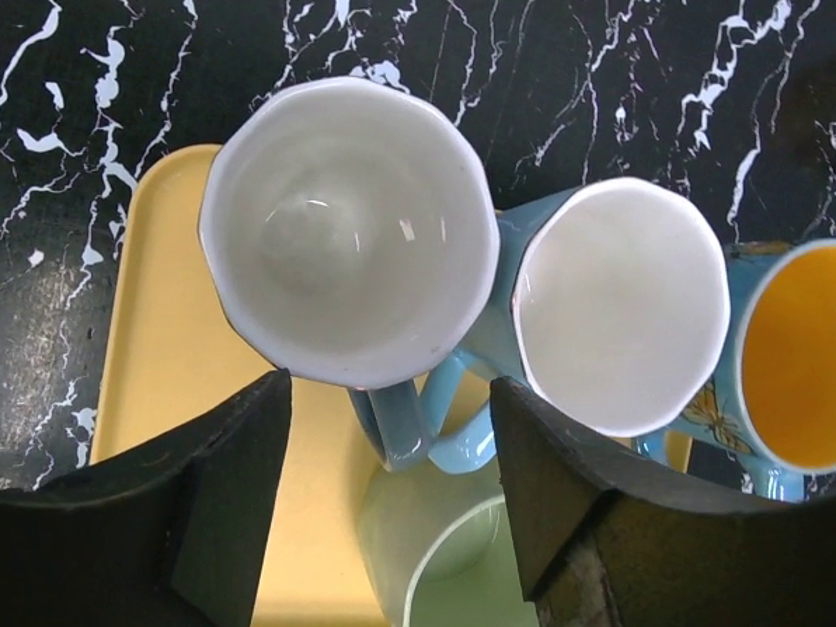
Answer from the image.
Q: If the gripper moved sideways into the pale blue mug at 605,314, which side of the gripper, right or left, would trail behind the contact, as the camera sees it?
A) right B) left
A: B) left
Q: Mirror this picture across its horizontal midline: is the pale blue mug at 605,314 now left or right of centre?
A) right B) left
A: A) right
